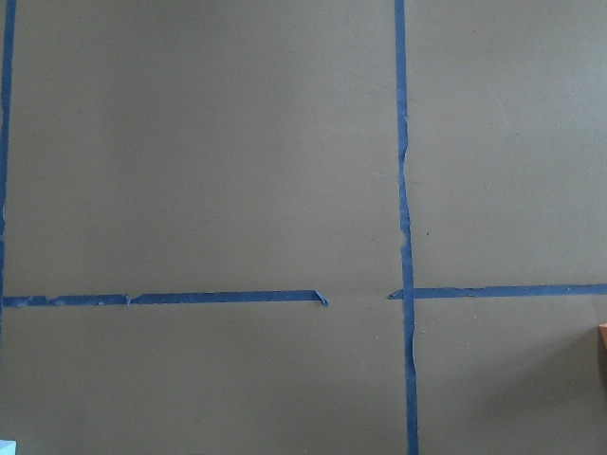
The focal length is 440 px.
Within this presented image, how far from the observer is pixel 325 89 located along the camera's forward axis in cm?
44.0

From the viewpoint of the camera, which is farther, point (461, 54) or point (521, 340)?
point (461, 54)

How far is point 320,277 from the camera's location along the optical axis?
42.1cm

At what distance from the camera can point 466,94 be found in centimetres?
44.0

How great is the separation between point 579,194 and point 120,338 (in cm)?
46.6

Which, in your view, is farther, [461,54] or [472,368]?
[461,54]

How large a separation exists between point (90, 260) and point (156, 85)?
0.184m

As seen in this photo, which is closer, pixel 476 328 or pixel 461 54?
pixel 476 328

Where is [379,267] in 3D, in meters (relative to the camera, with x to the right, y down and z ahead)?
(0.072, 0.040, 0.422)

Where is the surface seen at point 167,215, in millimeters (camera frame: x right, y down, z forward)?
(-133, -10, 427)

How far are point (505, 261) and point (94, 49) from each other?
460 millimetres

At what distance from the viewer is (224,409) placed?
0.409 m

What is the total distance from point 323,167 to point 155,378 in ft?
0.845

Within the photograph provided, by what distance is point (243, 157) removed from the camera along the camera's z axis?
43.2 centimetres

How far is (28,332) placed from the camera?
0.415 metres

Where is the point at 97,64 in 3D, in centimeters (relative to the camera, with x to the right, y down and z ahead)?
(-20.9, -16.3, 44.1)

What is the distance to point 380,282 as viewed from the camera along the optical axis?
1.381 ft

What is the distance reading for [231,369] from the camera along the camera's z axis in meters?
0.412

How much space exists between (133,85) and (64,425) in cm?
33.2

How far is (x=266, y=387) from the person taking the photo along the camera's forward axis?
1.348 ft

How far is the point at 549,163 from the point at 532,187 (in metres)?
0.030
